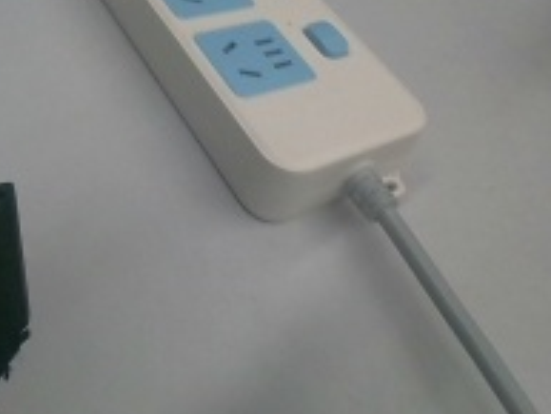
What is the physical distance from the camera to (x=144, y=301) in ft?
0.60

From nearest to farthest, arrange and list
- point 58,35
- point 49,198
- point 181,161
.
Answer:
point 49,198 → point 181,161 → point 58,35

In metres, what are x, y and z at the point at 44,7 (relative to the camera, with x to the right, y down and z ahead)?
(-0.095, -0.082, 0.247)

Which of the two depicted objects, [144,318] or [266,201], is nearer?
[144,318]

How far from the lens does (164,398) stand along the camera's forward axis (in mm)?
168

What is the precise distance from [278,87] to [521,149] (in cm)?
12.3

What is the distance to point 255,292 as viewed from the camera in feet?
0.64

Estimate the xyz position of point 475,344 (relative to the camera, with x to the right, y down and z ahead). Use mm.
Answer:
(57, 39, 181)

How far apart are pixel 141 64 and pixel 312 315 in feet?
0.39

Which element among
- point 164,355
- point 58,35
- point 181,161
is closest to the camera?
point 164,355

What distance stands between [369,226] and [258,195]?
4.5 cm

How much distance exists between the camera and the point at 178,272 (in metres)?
0.19

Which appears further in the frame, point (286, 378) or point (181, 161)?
point (181, 161)

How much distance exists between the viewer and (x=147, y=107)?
0.23 m

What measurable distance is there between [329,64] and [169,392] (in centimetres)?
12.7

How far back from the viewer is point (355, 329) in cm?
19.5

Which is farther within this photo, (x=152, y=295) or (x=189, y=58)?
(x=189, y=58)

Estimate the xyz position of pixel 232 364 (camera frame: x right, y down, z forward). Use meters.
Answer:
(-0.012, 0.044, 0.178)

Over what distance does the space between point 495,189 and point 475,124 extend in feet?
0.12

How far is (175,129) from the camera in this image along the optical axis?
0.23m

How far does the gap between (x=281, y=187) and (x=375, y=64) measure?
0.233 ft

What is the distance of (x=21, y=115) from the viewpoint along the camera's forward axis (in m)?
0.21

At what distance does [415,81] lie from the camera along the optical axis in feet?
0.92
